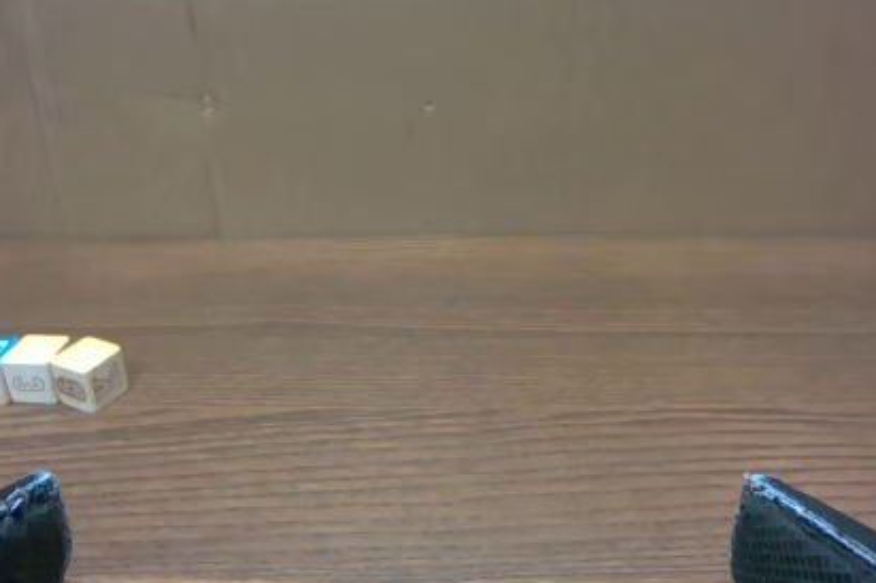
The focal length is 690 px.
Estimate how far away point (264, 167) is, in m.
0.613
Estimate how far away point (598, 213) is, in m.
0.623
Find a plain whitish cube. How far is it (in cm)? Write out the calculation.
Location: (88, 369)
Edges: (80, 341), (98, 409)
Size in pixels = √((98 − 80)² + (409 − 341)²) = 70 px
True size ≈ 4.2 cm
Distance from the camera = focal length × true size ÷ size in pixels = 690 × 4.2 ÷ 70 = 41.4 cm
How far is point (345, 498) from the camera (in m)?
0.346
